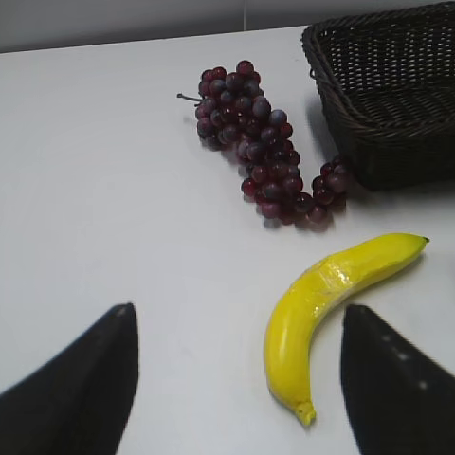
[request] How far does the arm still need to advance before the fingertips are even with the banana @ (x=327, y=303)?
[reply] ~21.8 centimeters
[request] quick check: the banana @ (x=327, y=303) left or right of the tool tip
[reply] right
